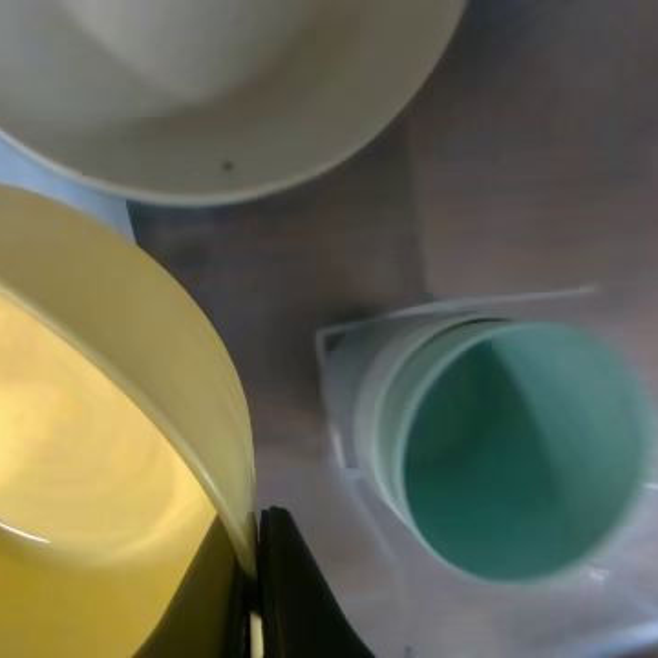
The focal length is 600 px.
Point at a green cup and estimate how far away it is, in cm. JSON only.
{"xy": [503, 426], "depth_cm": 23.5}
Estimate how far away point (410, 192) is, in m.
0.288
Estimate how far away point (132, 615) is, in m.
0.138
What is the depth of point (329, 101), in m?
0.230
